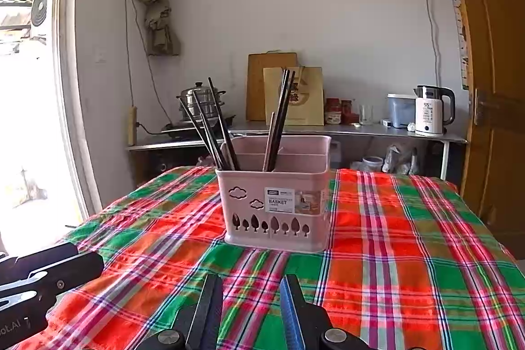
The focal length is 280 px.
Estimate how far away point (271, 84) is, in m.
1.35
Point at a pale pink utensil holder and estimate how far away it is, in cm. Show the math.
Location: (277, 209)
Opposite edges: (220, 193), (328, 193)
Size in pixels = 328 - 220 = 108 px
Real size ~ 14.3 cm
Depth = focal length * real size / size in pixels = 280 * 14.3 / 108 = 37.1 cm
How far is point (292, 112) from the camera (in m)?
1.40
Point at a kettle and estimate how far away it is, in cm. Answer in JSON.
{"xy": [430, 123], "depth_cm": 102.7}
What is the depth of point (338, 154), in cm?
153.2
